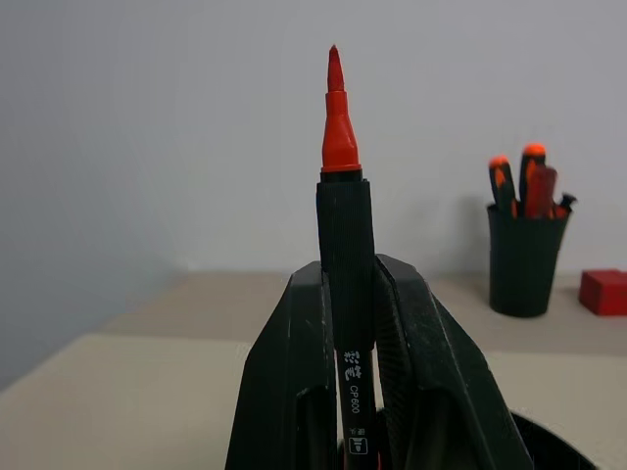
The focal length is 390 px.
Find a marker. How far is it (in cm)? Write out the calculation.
Location: (343, 195)
Edges: (321, 260), (374, 256)
Apparent size = √((374 - 321)² + (260 - 256)²) = 53 px
True size ≈ 1.3 cm
Depth = focal length × true size / apparent size = 390 × 1.3 / 53 = 9.6 cm
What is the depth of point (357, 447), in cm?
10.6
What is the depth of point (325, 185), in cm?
9.7
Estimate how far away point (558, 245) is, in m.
0.42
